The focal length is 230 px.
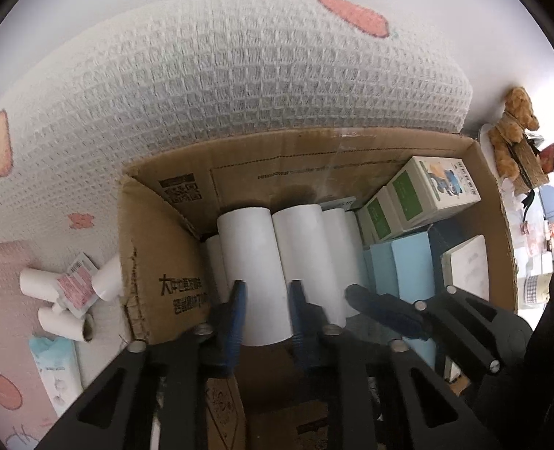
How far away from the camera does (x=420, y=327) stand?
0.086 m

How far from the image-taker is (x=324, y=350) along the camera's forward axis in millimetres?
70

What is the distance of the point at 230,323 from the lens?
86mm

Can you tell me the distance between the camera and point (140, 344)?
0.065 metres

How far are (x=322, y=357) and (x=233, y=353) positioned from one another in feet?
0.106

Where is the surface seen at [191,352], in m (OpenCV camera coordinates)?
(-0.029, 0.044, 0.065)

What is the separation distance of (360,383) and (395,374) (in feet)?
0.042

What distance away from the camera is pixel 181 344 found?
0.225 ft

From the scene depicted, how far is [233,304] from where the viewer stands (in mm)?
101

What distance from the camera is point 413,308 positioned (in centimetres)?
9.6

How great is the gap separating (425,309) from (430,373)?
0.174 ft

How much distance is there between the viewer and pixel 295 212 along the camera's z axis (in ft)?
0.552

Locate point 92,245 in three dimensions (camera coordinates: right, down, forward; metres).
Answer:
(-0.221, 0.023, 0.201)

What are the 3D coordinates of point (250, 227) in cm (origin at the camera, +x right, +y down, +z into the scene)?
(-1.9, 0.2, 15.9)

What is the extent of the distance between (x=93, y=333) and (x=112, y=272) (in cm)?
10.8

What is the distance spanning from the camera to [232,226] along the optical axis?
0.160 m
